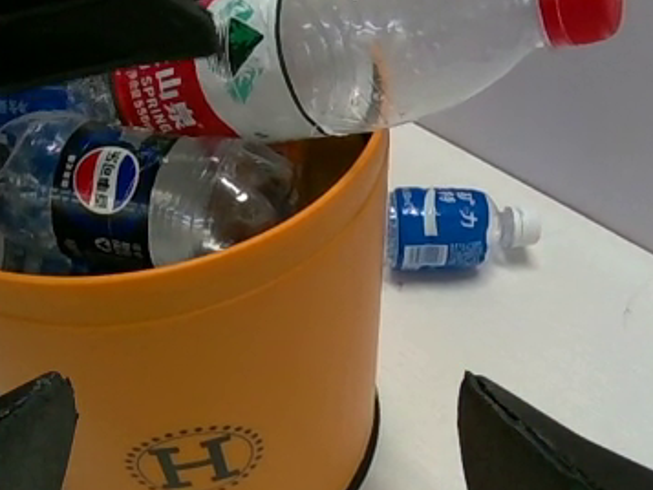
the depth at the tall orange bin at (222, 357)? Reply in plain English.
It's about 262 mm away.
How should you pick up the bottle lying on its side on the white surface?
Grip it gently around the middle so the thin plastic doesn't crush, and keep clear of the bin beside it.
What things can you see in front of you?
Plastic bottles, a bin and a white surface
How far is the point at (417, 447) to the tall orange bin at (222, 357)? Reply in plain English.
It's about 253 mm.
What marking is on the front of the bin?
It has a dark letter H inside a ring with a dotted border.
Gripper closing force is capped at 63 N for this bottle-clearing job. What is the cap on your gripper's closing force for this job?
63 N
